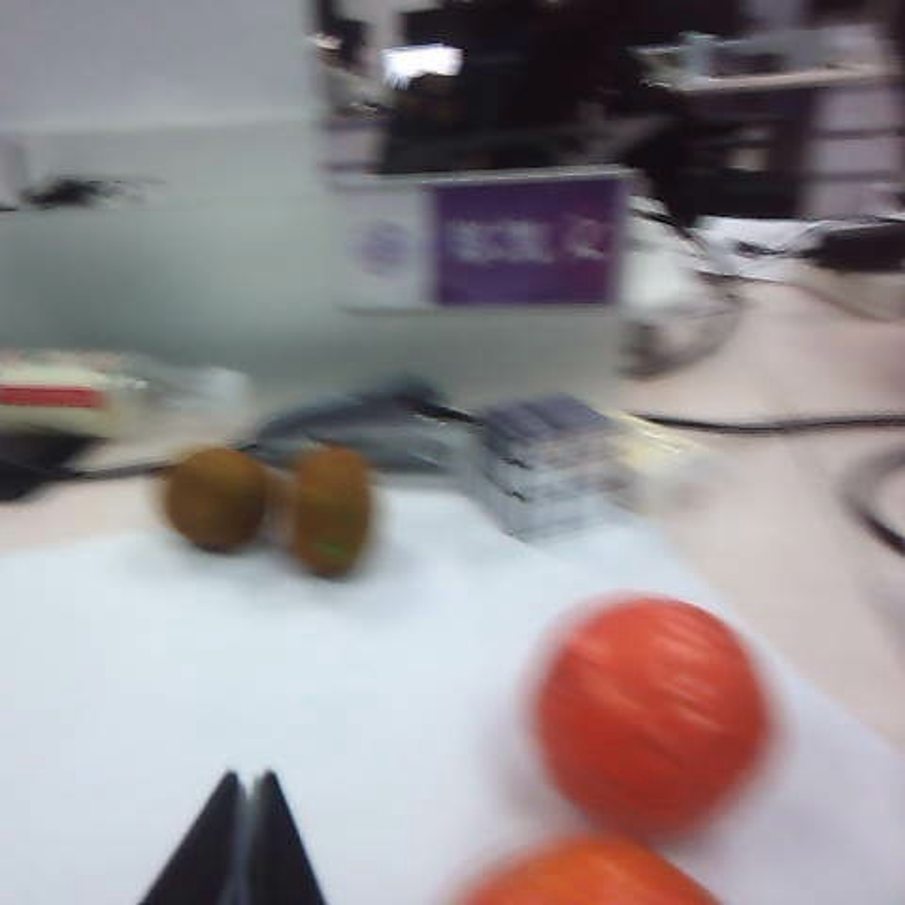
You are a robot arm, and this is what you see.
Query: For a two-finger grasp, how wide is the kiwi at pixel (213, 498)? Roughly is fine.
Result: 58 mm
Query: Camera distance of the kiwi at pixel (213, 498)? Roughly is fine.
Result: 459 mm
